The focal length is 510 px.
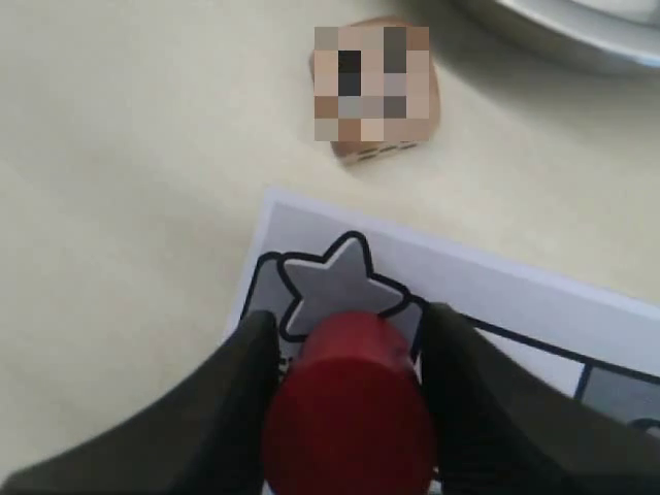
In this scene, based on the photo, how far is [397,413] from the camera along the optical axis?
3.67 inches

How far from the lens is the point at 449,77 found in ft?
0.493

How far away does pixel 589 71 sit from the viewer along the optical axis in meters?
0.144

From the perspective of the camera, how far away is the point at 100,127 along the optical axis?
15.7 cm

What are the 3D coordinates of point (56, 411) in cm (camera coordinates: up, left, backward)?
(-5.7, 8.4, -15.8)

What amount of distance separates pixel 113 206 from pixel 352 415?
103 millimetres

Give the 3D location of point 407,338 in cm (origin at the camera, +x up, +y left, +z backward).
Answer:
(-3.3, -2.3, -15.0)

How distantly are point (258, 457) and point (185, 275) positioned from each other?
72 millimetres

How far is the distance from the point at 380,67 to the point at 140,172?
81 mm

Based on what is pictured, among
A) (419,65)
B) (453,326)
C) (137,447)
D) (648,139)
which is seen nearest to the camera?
(137,447)

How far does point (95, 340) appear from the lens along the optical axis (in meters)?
0.157

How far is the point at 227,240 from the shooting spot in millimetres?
154

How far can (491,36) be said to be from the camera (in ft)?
0.491

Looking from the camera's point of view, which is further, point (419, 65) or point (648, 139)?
point (648, 139)

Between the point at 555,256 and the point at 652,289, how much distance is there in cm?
2.8

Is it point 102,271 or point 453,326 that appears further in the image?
point 102,271

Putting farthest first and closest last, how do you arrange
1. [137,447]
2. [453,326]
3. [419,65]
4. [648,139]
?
1. [648,139]
2. [419,65]
3. [453,326]
4. [137,447]

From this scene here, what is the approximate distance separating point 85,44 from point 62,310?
8.2 cm

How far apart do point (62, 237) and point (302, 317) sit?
7.8 cm

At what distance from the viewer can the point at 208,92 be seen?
0.155 meters

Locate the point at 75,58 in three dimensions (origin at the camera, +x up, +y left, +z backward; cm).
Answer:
(5.2, 7.8, -15.8)

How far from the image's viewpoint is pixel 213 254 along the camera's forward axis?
15.5cm

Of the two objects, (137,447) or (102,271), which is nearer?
(137,447)
